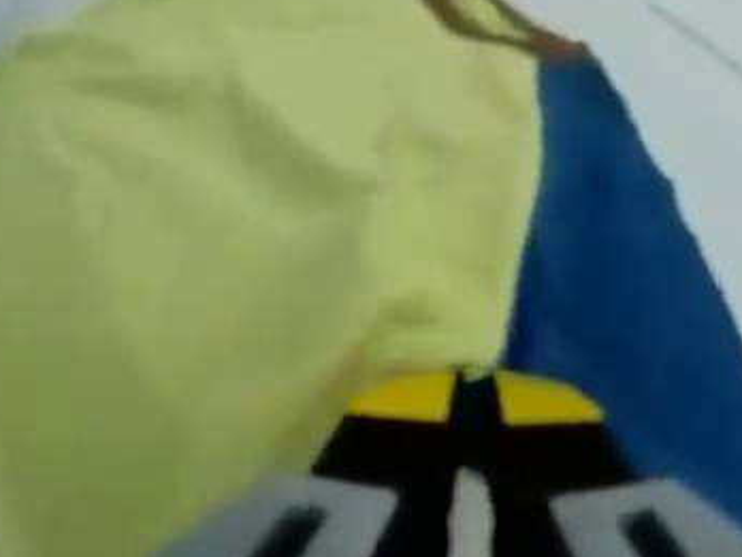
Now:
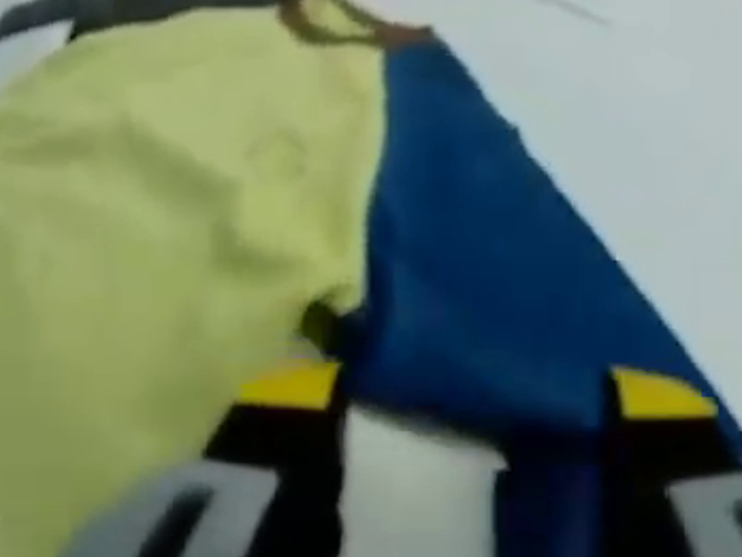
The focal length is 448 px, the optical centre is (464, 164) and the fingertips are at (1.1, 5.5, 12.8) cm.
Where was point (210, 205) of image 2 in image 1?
[320, 188]
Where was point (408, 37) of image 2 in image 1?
[565, 51]
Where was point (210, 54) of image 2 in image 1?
[333, 20]
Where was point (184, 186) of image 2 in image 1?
[289, 166]
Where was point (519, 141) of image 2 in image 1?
[673, 197]
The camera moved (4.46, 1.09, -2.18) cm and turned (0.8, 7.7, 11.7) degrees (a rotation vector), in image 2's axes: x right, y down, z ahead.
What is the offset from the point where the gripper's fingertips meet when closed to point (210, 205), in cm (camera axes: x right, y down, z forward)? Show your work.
In image 1: (320, 188)
Lens distortion: too large to triangulate
Estimated depth ≈ 18.4 cm
Right of the camera ≈ -11.9 cm
Down from the camera ≈ 1.9 cm
Offset = (right, down, depth) - fingertips = (-11.9, 1.9, 18.4) - (1.1, 5.5, 12.8) = (-13.0, -3.6, 5.6) cm
Is that point where the fingertips would close? no
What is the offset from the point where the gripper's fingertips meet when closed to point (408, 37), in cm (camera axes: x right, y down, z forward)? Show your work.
In image 1: (565, 51)
Lens distortion: too large to triangulate
Estimated depth ≈ 29.5 cm
Right of the camera ≈ -3.9 cm
Down from the camera ≈ -8.7 cm
Offset = (right, down, depth) - fingertips = (-3.9, -8.7, 29.5) - (1.1, 5.5, 12.8) = (-5.0, -14.2, 16.7) cm
Is that point where the fingertips would close? no
